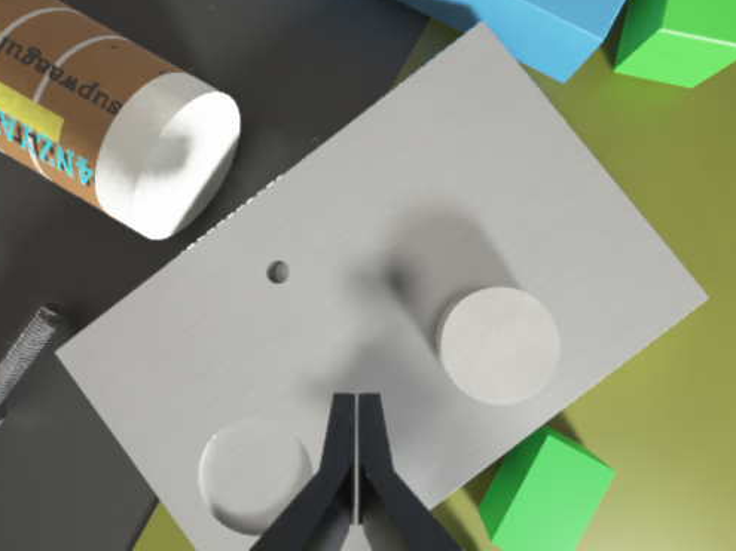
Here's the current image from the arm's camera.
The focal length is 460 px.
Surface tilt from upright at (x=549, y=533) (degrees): 90°
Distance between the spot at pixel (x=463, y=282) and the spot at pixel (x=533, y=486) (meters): 0.08 m
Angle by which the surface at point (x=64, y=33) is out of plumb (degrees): 54°
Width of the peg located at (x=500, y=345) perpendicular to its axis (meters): 0.04 m
